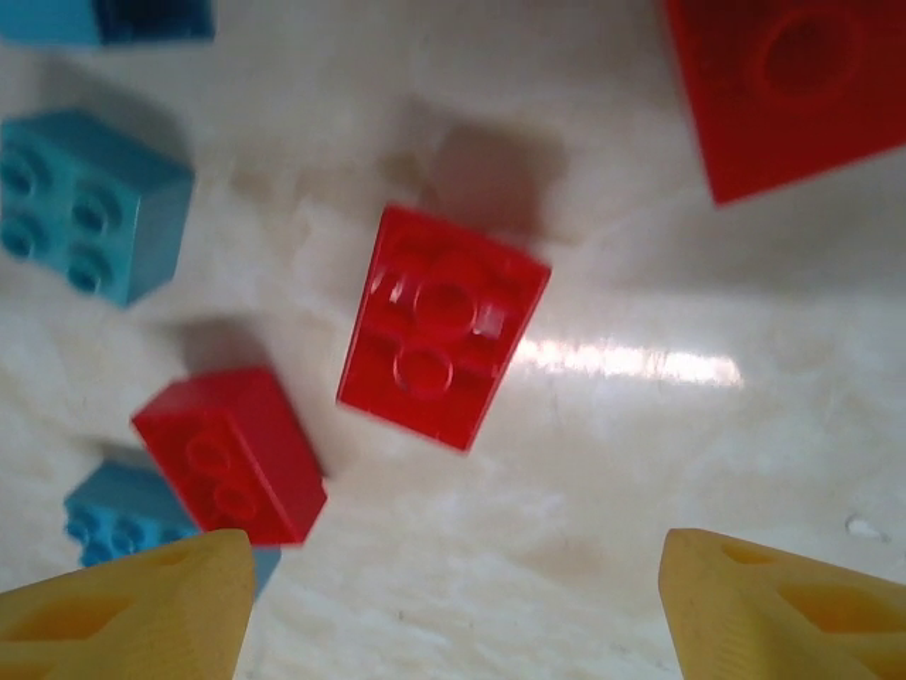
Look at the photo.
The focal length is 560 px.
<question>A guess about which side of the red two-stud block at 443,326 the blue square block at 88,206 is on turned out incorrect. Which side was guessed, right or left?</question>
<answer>right</answer>
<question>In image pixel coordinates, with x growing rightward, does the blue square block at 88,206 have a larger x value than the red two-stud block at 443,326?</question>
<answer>no</answer>
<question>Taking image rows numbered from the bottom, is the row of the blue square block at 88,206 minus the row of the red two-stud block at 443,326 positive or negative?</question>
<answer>positive</answer>
